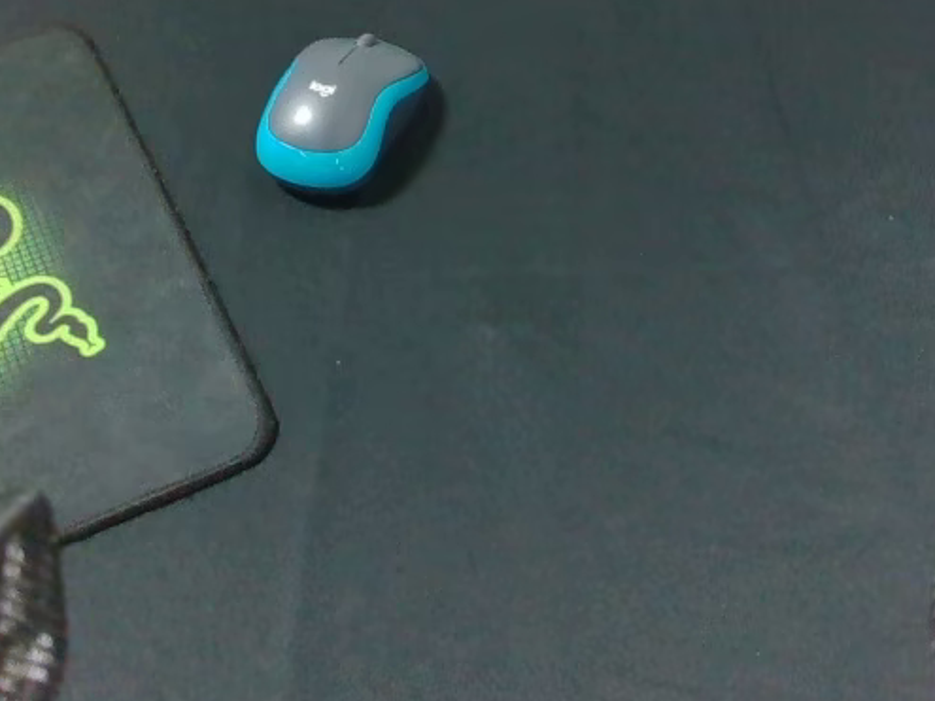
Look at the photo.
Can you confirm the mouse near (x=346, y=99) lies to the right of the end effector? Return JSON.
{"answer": false}
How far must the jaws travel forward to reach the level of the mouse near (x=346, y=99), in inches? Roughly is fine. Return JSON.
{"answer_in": 15}
